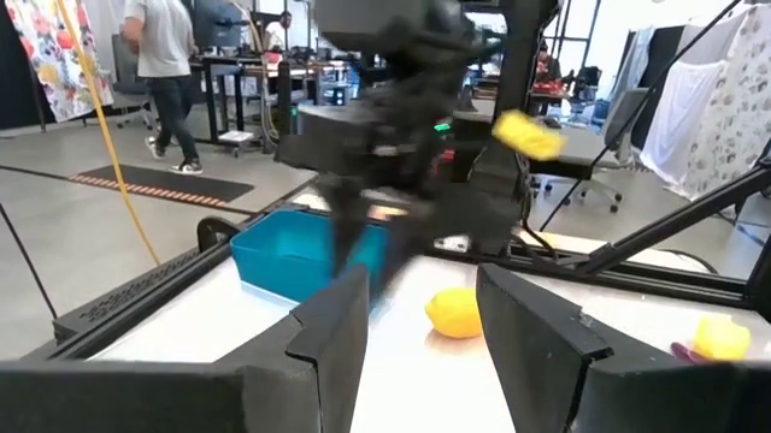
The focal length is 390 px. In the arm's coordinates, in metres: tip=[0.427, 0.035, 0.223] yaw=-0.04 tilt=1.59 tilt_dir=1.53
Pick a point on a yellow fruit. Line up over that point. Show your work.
Yellow fruit: at (451, 308)
Going straight down, the gripper lands: below the picture
Error right in the picture ≈ 0.066 m
Error up in the picture ≈ 0.268 m
Picture right, in the arm's axes = (cos(yaw), sin(yaw)) = (cos(-0.04), sin(-0.04)) = (0.999, -0.040)
Picture up, in the arm's axes = (-sin(yaw), cos(yaw)) = (0.040, 0.999)
Move = error right · picture right + error up · picture up = 0.066 · (0.999, -0.040) + 0.268 · (0.040, 0.999) = (0.077, 0.265) m
New position = tip + move = (0.427, 0.035) + (0.077, 0.265) = (0.504, 0.300) m
Length of the move = √(0.077² + 0.265²) = 0.276 m
Already lined up (within 0.02 m)? 0.276 ≥ 0.02, so no
